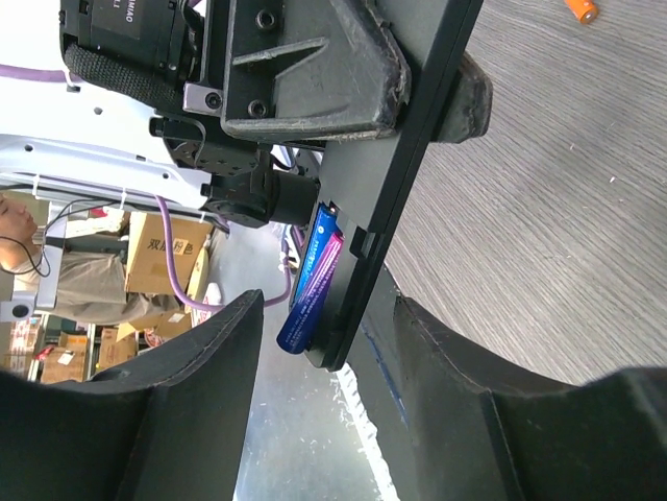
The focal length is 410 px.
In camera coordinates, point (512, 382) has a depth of 2.7 inches.
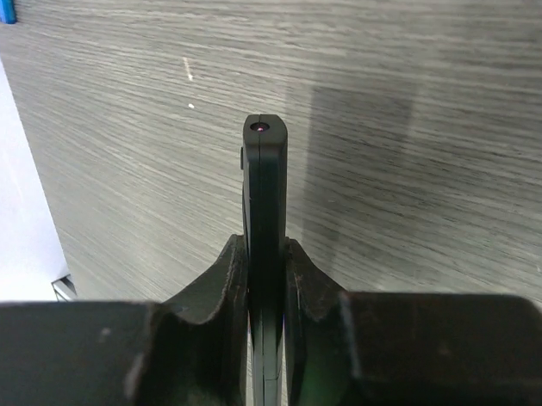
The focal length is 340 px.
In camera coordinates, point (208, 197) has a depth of 7.8 inches.
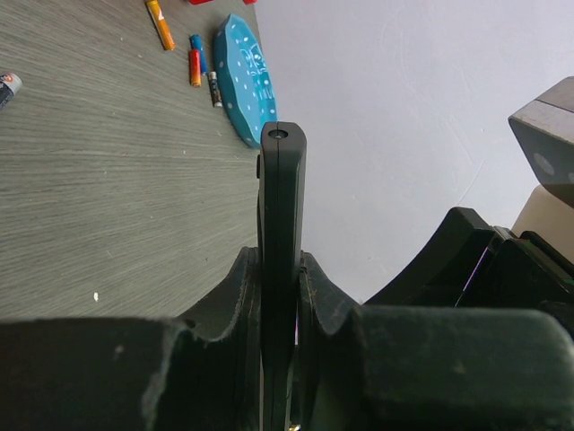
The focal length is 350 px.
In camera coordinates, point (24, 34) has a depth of 7.8 inches.
